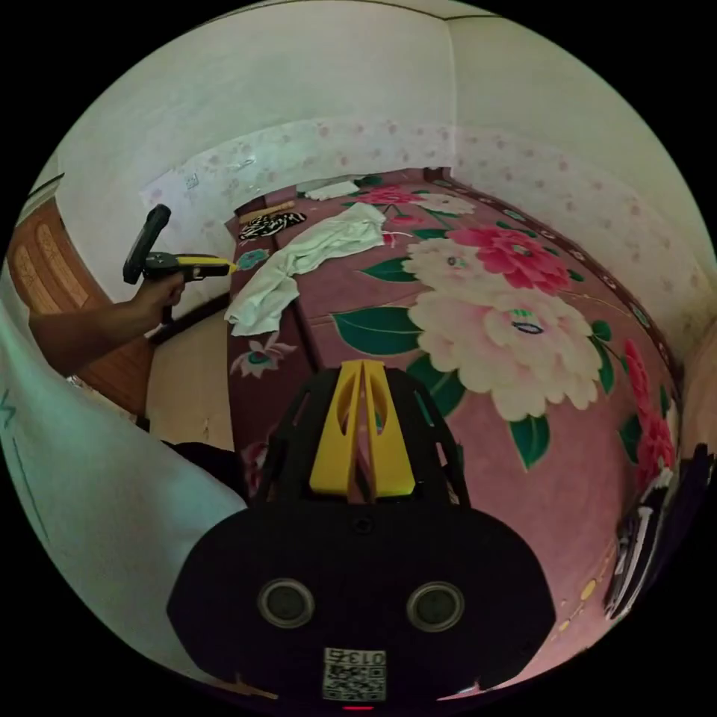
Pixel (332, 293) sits six hundred ninety-six millimetres from the camera.
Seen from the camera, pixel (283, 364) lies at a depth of five hundred sixty-eight millimetres.
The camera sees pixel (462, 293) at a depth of six hundred thirty-five millimetres.
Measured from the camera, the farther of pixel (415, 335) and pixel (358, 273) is pixel (358, 273).
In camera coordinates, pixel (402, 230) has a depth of nine hundred thirty-three millimetres.
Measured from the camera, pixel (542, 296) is six hundred fifteen millimetres away.
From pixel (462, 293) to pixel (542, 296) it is three hundred seventy-four millimetres.
